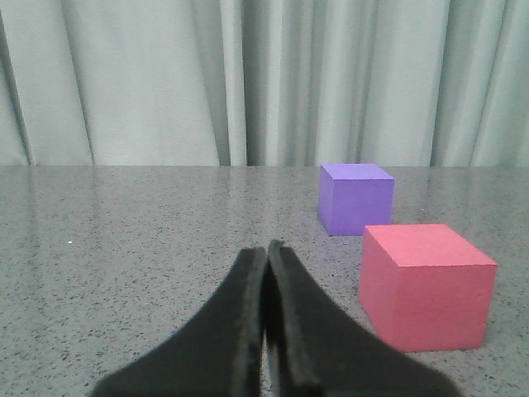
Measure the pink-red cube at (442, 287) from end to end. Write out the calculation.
Actual size ≈ 8.7 cm
Opposite edges: (359, 287), (493, 287)
Size in pixels = 493 - 359 = 134 px
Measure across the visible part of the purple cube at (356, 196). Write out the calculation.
Actual size ≈ 7.7 cm
Opposite edges: (356, 164), (356, 234)
Size in pixels = 234 - 164 = 70 px
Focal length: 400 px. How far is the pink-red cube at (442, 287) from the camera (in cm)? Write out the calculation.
Distance = focal length × actual size / size in pixels = 400 × 8.7 / 134 = 26.0 cm
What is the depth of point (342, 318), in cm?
7.8
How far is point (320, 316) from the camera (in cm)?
7.8
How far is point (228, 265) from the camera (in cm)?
34.9
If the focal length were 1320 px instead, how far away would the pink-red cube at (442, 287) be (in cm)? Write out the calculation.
Distance = focal length × actual size / size in pixels = 1320 × 8.7 / 134 = 85.7 cm
